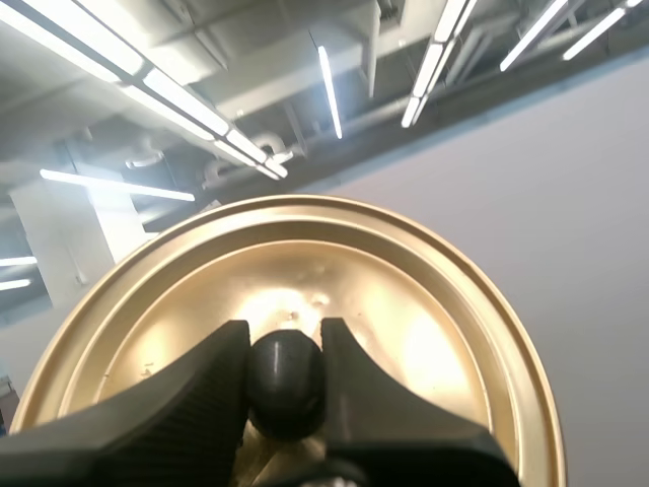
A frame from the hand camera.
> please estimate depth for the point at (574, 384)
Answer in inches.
19.1 inches.
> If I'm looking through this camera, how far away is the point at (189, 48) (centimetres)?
215.8 centimetres.
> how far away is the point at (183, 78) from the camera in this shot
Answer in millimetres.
2448 millimetres.
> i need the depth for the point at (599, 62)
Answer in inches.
193.3 inches.
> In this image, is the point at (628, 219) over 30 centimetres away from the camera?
Yep.
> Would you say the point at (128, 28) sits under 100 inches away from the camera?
Yep.
